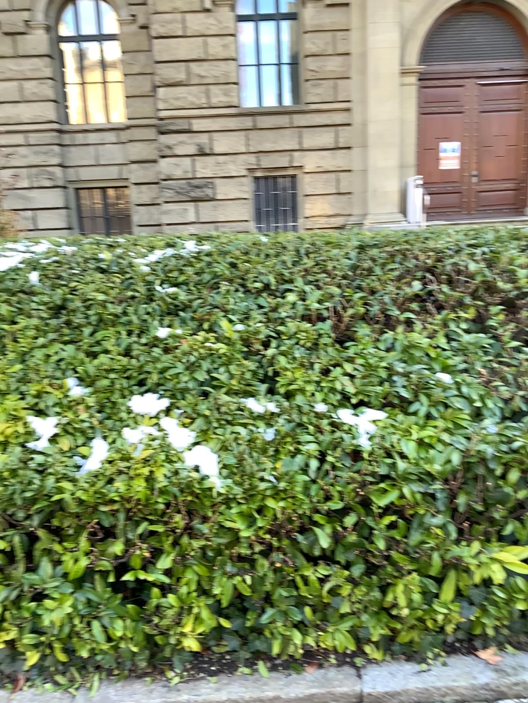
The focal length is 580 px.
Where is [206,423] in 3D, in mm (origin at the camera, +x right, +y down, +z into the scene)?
(-217, 304, 2236)

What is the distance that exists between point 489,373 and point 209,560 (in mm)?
1320

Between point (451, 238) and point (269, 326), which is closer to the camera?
point (269, 326)

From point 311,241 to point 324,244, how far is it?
0.29 ft

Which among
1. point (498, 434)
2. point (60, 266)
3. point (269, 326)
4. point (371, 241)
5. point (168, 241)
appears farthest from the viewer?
point (168, 241)

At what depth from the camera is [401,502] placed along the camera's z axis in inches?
79.3

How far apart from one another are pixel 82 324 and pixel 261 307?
817 millimetres

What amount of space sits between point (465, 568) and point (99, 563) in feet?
4.23

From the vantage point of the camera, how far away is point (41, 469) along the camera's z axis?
6.79 ft

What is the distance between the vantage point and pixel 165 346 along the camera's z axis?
99.1 inches

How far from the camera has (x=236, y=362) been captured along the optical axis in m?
2.42

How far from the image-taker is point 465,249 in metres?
3.14

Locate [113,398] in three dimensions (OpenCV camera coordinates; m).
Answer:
(-0.59, 0.22, 2.31)

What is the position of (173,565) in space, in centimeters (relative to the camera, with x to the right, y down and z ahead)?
(-31, 77, 203)

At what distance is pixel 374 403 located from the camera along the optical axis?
2.28m

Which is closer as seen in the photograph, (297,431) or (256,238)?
(297,431)

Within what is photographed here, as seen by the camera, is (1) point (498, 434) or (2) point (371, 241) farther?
(2) point (371, 241)

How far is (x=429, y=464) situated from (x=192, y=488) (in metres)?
0.84

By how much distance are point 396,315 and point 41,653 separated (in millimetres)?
1977

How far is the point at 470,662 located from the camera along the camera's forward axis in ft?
6.84

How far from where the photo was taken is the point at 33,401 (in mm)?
2275

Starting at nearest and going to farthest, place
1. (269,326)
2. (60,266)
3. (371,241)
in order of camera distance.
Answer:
(269,326) → (60,266) → (371,241)

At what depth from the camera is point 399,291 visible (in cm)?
277
